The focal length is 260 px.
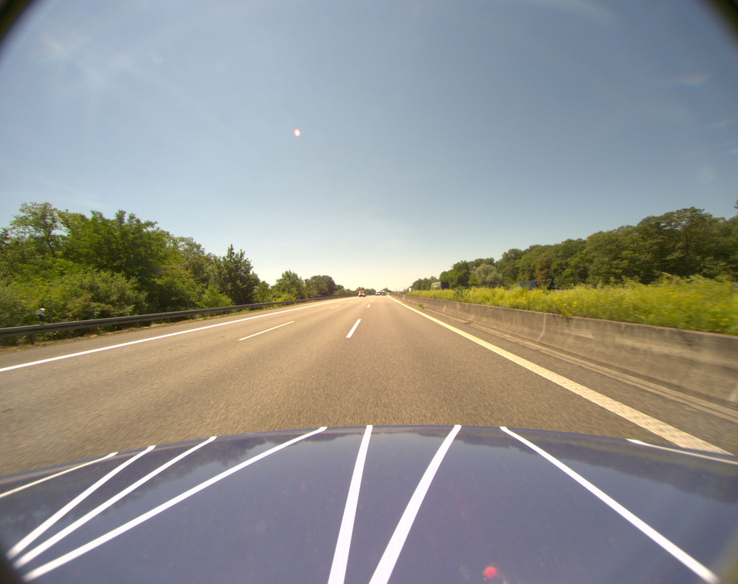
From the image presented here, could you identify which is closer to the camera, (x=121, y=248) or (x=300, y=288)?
(x=121, y=248)

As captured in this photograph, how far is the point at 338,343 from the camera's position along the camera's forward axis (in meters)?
8.55

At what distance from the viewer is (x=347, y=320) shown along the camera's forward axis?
15.5 meters

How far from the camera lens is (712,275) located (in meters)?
63.4

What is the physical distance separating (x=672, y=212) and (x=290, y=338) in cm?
10619

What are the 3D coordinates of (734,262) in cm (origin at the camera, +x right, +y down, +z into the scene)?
(8568, -676, 6072)

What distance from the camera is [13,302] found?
10470 mm

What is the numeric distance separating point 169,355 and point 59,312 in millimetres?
9579

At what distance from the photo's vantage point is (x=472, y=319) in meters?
11.8

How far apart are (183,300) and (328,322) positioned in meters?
14.1

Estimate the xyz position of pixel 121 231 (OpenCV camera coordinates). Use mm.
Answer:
(-16521, -3996, 17497)

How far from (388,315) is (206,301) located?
16039 mm

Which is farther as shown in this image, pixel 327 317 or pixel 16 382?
pixel 327 317

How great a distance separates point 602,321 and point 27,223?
64.1 m

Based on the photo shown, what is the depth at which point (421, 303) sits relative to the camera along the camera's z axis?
1050 inches

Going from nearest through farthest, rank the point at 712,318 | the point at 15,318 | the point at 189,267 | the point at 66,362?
the point at 712,318 < the point at 66,362 < the point at 15,318 < the point at 189,267

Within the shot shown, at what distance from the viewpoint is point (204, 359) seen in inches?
276

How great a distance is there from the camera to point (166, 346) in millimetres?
8888

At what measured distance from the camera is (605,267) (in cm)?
7243

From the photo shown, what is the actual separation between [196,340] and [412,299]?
27436 mm

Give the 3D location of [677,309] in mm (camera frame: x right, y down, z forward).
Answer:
(5257, 308, 4408)

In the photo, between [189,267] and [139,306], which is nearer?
[139,306]

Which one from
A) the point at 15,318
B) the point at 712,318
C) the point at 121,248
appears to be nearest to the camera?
the point at 712,318
